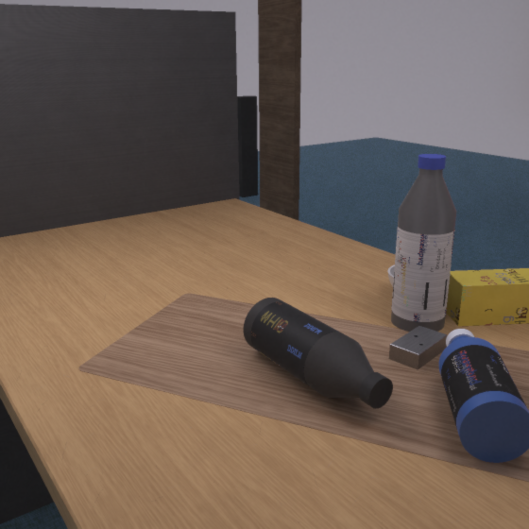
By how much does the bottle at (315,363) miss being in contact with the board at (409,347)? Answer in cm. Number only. 6.5
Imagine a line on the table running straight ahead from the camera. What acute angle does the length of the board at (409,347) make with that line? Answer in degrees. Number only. 43
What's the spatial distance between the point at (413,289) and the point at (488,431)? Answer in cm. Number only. 24.3
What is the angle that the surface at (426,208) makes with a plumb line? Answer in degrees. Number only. 26
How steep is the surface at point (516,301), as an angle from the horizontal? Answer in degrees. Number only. 90
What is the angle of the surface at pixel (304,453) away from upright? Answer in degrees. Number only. 90
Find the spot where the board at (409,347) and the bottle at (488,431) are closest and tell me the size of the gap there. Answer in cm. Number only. 1.7
